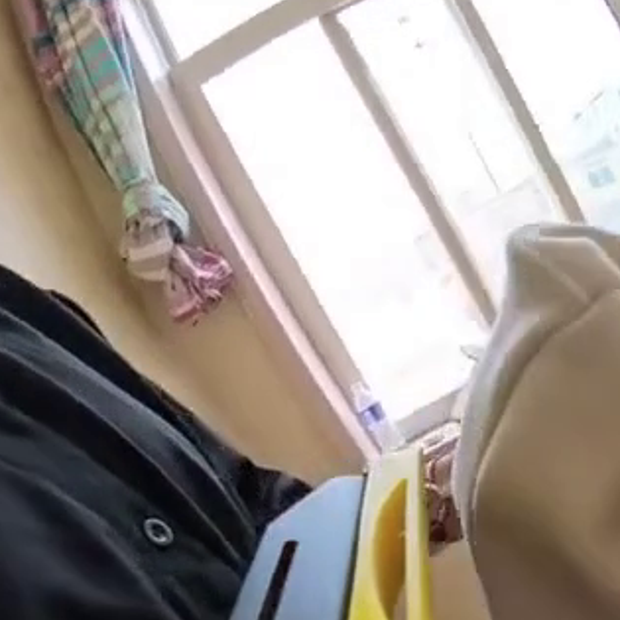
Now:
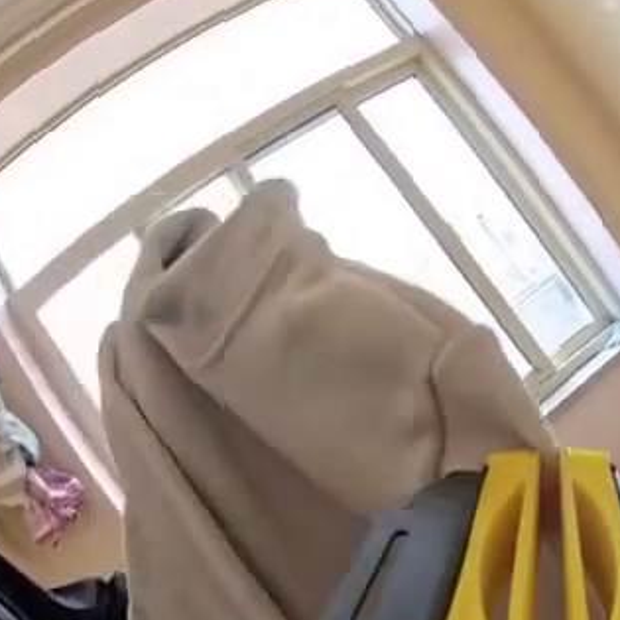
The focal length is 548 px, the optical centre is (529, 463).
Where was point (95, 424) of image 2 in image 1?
[252, 207]
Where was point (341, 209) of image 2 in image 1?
[549, 31]
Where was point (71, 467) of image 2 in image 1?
[222, 248]
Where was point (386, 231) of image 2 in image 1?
[597, 65]
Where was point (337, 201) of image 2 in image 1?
[547, 21]
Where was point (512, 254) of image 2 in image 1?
out of view
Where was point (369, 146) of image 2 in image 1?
out of view
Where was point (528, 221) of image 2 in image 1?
out of view
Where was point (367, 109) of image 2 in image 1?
out of view
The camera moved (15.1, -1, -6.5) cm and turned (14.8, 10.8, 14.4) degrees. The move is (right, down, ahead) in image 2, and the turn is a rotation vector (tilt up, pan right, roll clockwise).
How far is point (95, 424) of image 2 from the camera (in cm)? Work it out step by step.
Match in image 1: (252, 207)
Lens distortion: too large to triangulate
Estimated depth ≈ 146.4 cm
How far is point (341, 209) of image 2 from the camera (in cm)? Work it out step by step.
Match in image 1: (549, 31)
Lens distortion: too large to triangulate
Estimated depth ≈ 176.6 cm
